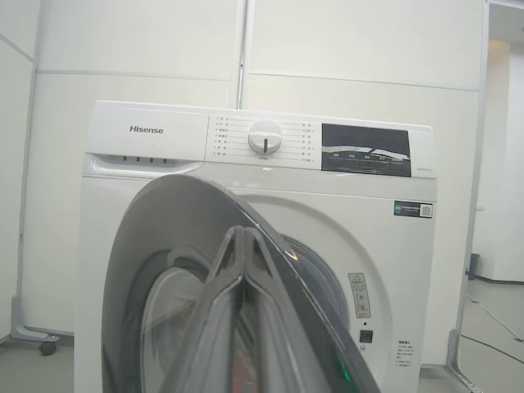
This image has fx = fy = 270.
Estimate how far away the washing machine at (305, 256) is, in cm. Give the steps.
Physical size ≈ 60.4 cm
Endpoints: (79, 246), (430, 262)
Apparent size = sqrt((430 - 79)^2 + (262 - 246)^2) = 351 px
Distance = focal length * physical size / apparent size = 270 * 60.4 / 351 = 46.5 cm
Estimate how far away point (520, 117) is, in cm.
248.9
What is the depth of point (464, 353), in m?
1.286
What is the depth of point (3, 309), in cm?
101.0
